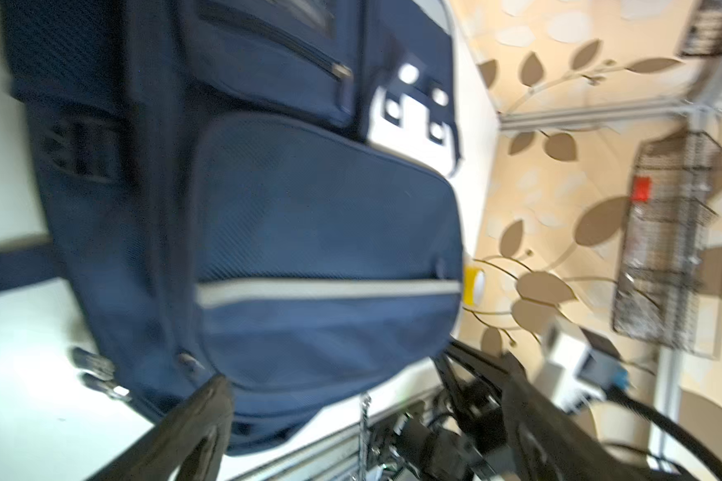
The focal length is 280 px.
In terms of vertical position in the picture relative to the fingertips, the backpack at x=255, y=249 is further up.
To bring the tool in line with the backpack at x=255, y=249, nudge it left.
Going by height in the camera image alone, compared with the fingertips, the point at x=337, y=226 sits higher.
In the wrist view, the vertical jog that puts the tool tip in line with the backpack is 0.6cm up.
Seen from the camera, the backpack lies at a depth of 16.2cm.
